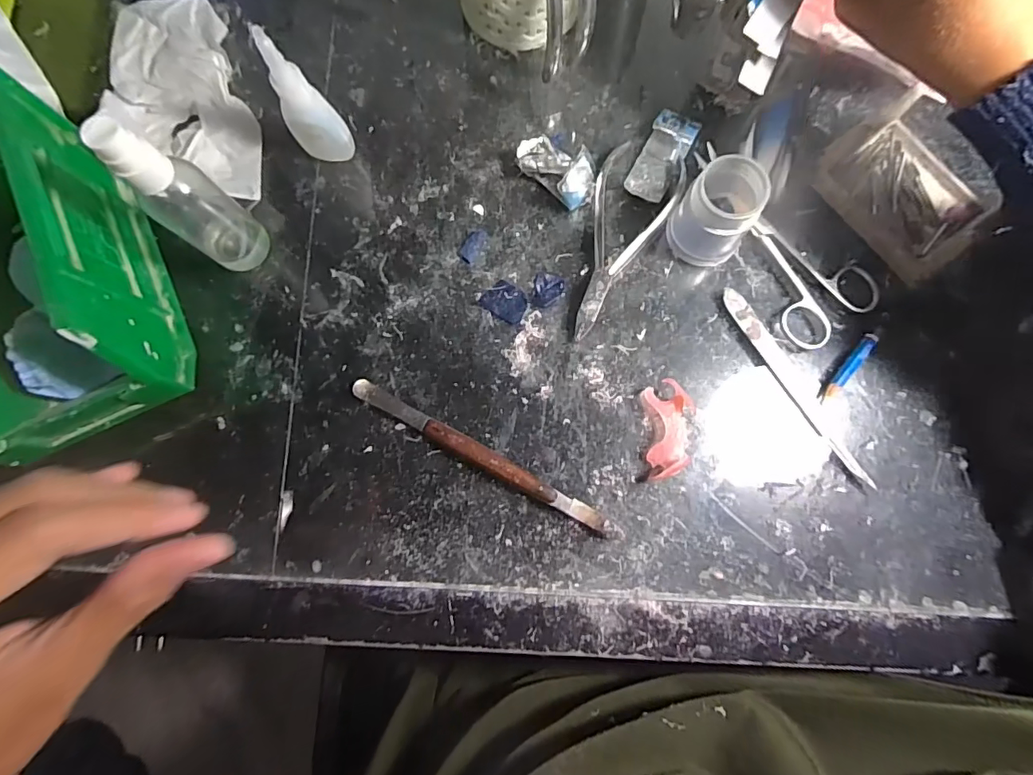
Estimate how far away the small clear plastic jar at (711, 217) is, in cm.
28.4
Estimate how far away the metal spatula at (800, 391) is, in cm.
28.9
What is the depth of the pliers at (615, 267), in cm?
30.3
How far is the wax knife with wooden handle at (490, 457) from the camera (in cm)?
28.5
